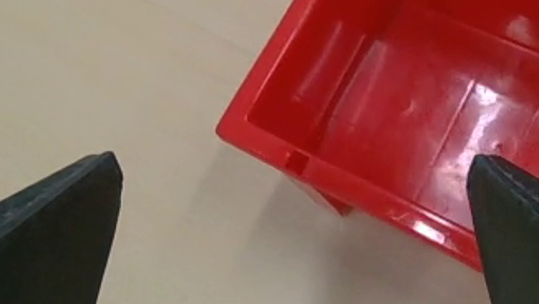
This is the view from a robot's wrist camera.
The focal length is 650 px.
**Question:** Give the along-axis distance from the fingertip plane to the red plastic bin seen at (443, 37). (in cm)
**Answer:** Roughly 13.9 cm

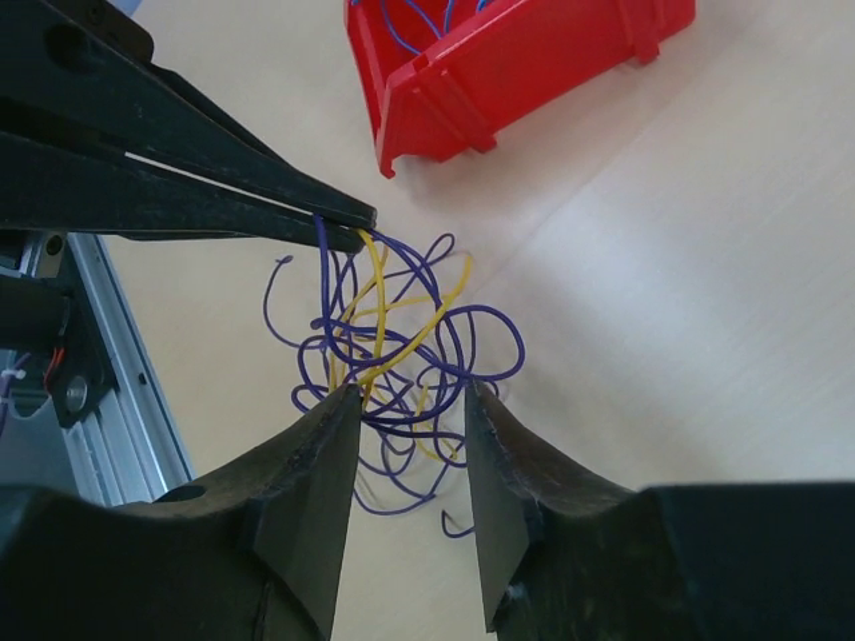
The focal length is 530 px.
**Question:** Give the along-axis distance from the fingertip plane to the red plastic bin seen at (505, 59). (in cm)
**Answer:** Roughly 16.5 cm

